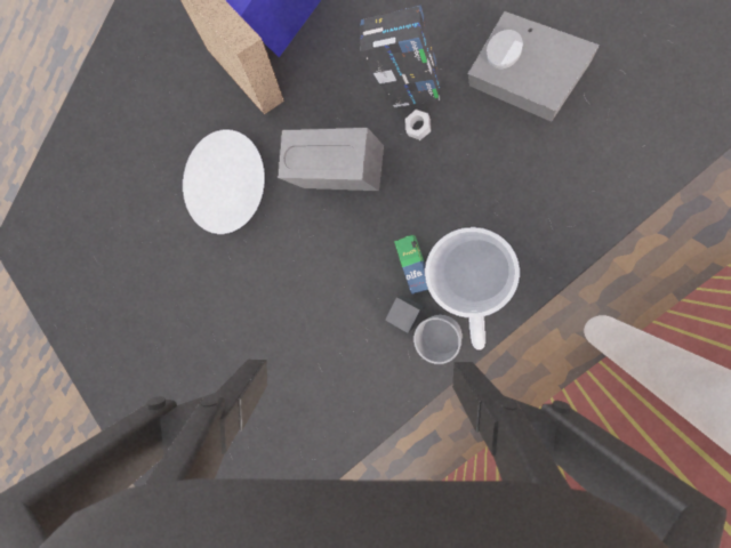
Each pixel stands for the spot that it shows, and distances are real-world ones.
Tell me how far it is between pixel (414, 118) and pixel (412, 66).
70 millimeters
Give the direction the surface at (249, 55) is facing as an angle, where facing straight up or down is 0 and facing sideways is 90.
89 deg
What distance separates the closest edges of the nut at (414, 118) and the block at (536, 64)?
53 millimeters
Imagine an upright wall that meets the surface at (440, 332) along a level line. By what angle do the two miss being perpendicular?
0 deg
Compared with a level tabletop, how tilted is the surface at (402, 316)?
0 deg
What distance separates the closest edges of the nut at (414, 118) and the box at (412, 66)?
13 millimeters
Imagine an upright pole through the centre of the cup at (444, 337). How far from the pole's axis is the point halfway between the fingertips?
39 millimeters
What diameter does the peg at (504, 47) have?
32 millimeters
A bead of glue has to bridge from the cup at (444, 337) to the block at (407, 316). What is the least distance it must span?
7 millimeters
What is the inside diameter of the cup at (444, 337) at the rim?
46 millimeters
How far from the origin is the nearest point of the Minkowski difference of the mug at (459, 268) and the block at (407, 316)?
35 millimeters
